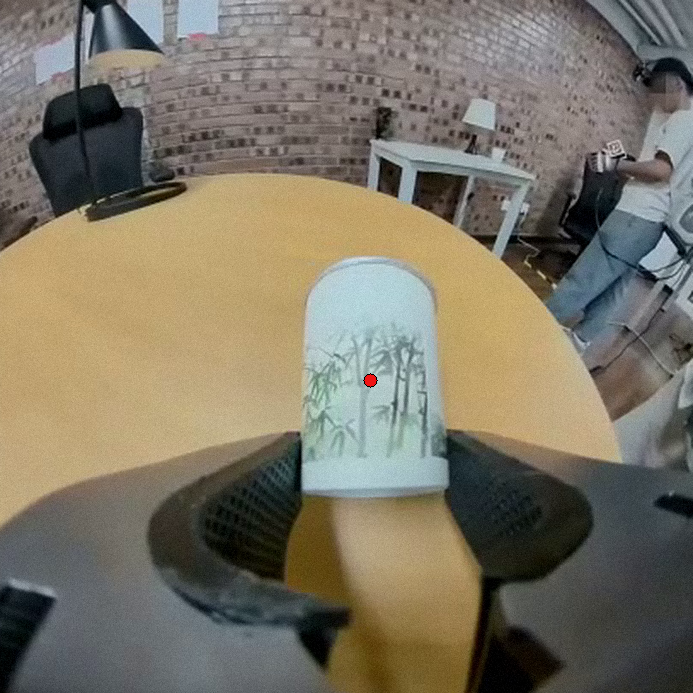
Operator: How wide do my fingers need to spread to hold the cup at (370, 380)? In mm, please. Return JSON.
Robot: {"estimate_mm": 49}
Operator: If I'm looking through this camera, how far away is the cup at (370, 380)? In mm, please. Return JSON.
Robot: {"estimate_mm": 80}
